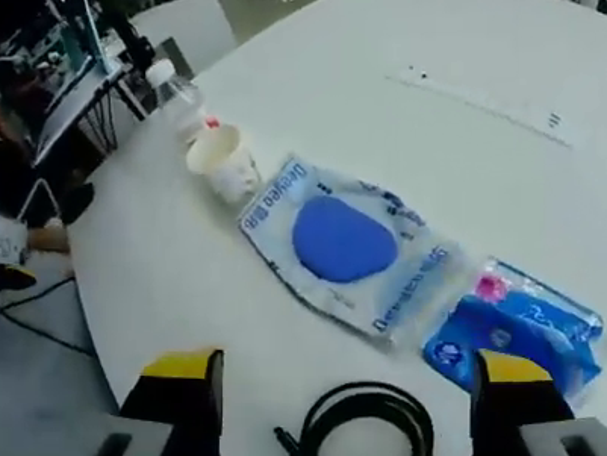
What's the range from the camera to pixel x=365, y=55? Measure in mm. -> 485 millimetres
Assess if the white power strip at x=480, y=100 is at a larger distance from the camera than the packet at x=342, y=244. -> Yep
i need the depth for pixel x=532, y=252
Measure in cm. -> 23.2 centimetres
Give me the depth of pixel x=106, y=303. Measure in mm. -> 378 millimetres
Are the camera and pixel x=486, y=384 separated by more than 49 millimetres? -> Yep
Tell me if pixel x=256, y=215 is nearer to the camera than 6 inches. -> Nope
